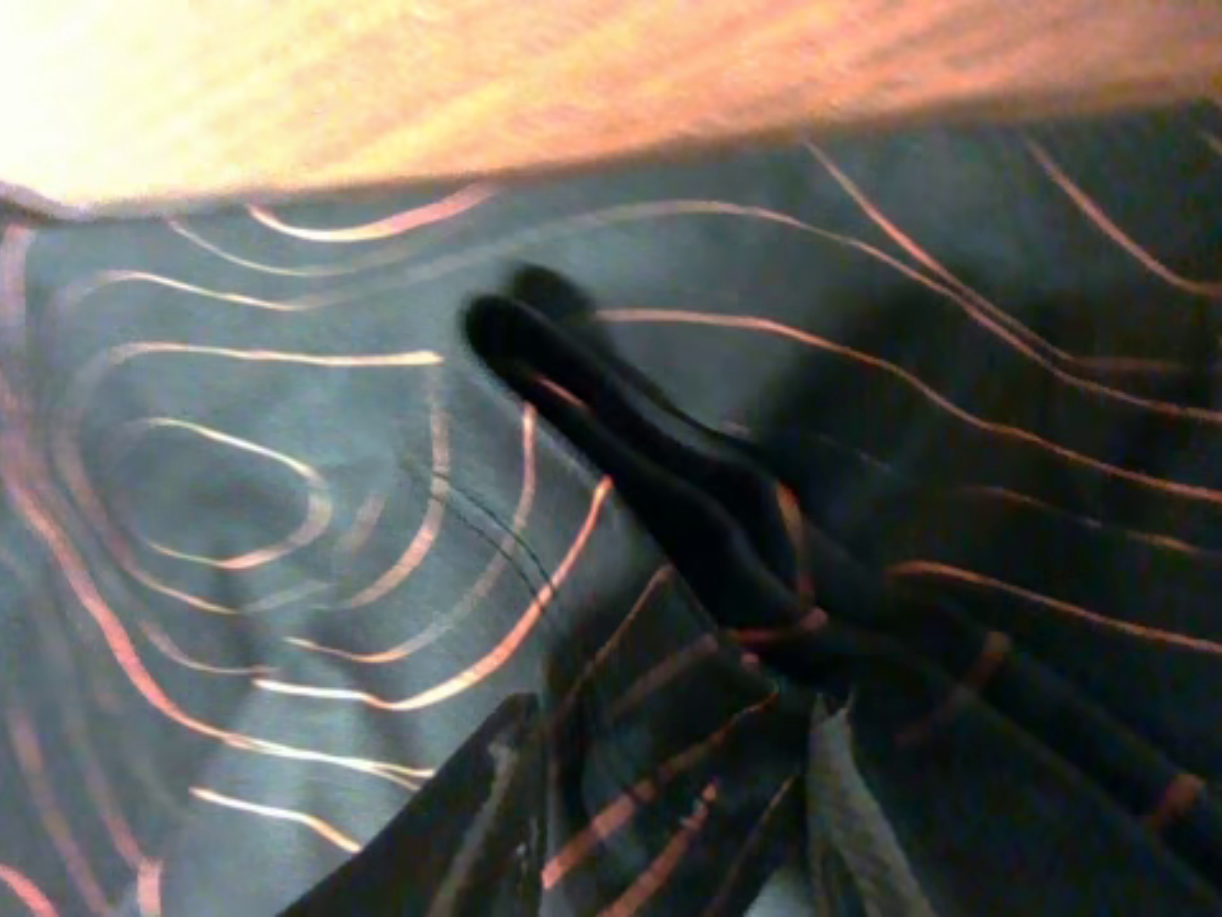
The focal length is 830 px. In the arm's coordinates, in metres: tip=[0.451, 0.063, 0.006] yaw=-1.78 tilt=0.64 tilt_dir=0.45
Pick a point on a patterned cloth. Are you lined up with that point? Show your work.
Patterned cloth: at (714, 569)
Where the gripper would land if it went straight down: (716, 727)
Error right in the picture ≈ -0.001 m
Error up in the picture ≈ 0.021 m
Picture right, in the arm's axes = (cos(yaw), sin(yaw)) = (cos(-1.78), sin(-1.78)) = (-0.208, -0.978)
Picture up, in the arm's axes = (-sin(yaw), cos(yaw)) = (0.978, -0.208)
Move = error right × picture right + error up × picture up = -0.001 × (-0.208, -0.978) + 0.021 × (0.978, -0.208) = (0.021, -0.003) m
Target = tip + move = (0.451, 0.063) + (0.021, -0.003) = (0.472, 0.060) m
Length of the move = √(0.021² + (-0.003)²) = 0.021 m
Lined up (within 0.02 m)? 0.021 ≥ 0.02, so no
